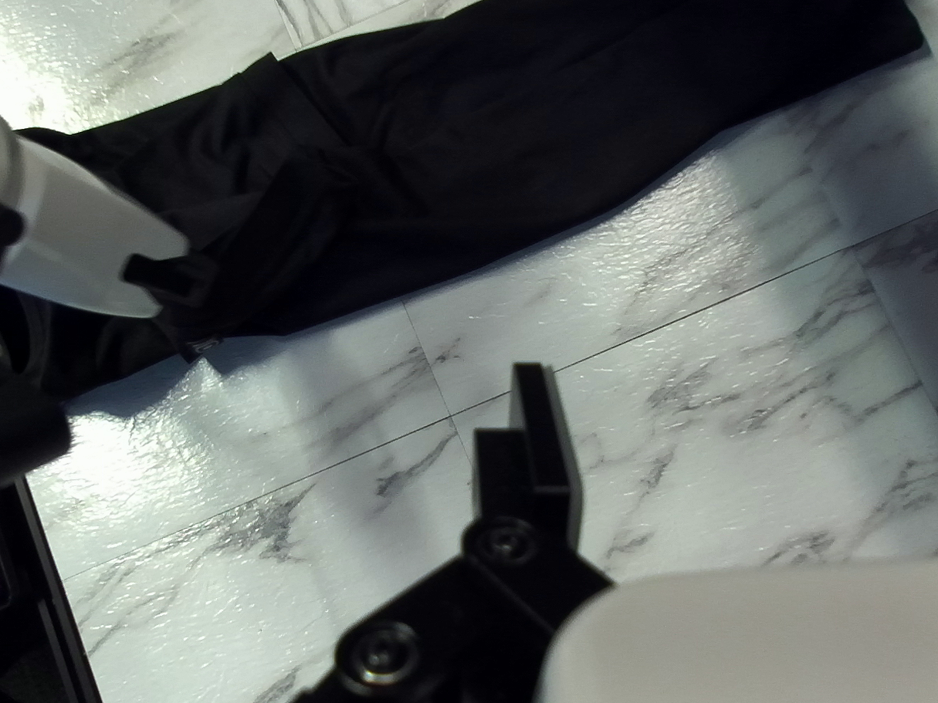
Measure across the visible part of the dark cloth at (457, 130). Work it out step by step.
Physical size ≈ 18.7 cm
Edges: (425, 23), (497, 259)
Size in the image = √((497 − 425)² + (259 − 23)²) = 247 px
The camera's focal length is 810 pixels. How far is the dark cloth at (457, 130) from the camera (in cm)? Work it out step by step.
Distance = focal length × physical size ÷ size in the image = 810 × 18.7 ÷ 247 = 61.3 cm
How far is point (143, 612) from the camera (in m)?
0.58
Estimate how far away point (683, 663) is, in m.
0.07
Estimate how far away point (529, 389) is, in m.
0.13
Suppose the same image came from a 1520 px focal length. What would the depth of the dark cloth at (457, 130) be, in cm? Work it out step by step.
Distance = focal length × physical size ÷ size in the image = 1520 × 18.7 ÷ 247 = 115.1 cm
